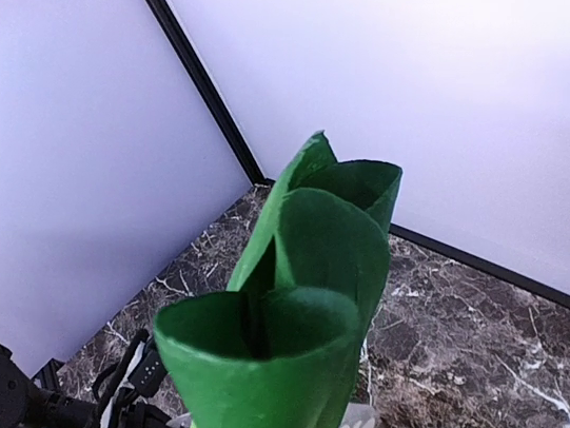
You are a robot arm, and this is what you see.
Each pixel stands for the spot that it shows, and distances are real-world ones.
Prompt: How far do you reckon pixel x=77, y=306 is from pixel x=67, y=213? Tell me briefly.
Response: ~23.1 centimeters

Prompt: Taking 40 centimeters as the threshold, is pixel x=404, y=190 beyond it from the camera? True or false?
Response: True

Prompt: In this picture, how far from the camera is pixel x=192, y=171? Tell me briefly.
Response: It's 85.7 centimeters away.

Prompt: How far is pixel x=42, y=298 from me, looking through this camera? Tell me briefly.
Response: Around 67.3 centimeters.

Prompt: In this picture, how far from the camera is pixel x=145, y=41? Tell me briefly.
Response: Approximately 68.8 centimeters.

